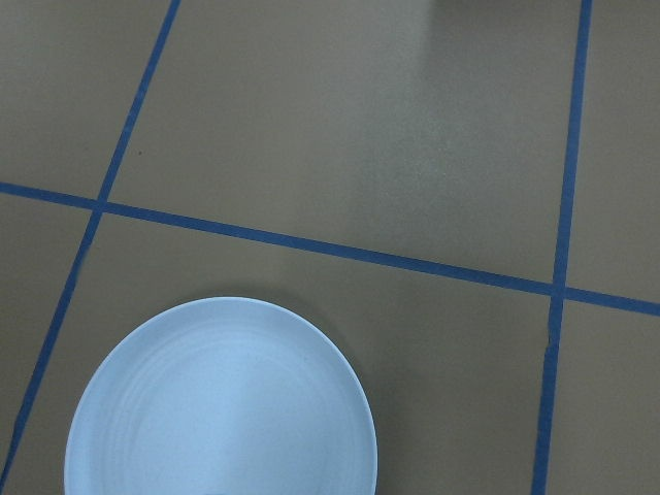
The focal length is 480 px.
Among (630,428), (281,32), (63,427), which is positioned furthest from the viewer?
(281,32)

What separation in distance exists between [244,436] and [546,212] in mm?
305

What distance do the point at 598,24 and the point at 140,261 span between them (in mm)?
474

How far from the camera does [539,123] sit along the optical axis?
0.423m

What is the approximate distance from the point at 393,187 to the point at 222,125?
0.171 metres

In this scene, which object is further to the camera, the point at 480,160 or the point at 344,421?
the point at 480,160

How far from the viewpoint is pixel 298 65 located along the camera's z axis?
0.458 m

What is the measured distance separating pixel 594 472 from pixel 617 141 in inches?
10.65

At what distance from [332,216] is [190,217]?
0.417ft

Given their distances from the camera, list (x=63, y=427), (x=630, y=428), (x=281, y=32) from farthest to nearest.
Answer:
(x=281, y=32), (x=63, y=427), (x=630, y=428)

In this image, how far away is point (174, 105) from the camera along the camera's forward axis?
45.7 cm

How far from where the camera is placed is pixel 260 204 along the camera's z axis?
1.386 ft

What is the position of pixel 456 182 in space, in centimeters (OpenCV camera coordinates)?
(10.8, -5.6, 41.4)

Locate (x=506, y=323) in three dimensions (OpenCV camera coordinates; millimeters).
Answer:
(140, 62, 379)

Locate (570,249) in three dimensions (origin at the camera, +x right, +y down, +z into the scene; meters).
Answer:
(0.196, 0.003, 0.391)

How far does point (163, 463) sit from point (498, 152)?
0.376 meters

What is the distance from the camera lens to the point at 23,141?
18.06 inches

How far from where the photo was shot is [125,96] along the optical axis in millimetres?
464

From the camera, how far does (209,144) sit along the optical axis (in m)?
0.442

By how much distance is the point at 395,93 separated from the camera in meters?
0.442

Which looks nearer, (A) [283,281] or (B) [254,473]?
(B) [254,473]

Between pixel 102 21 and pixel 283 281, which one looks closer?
pixel 283 281

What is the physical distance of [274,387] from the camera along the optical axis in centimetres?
37.6
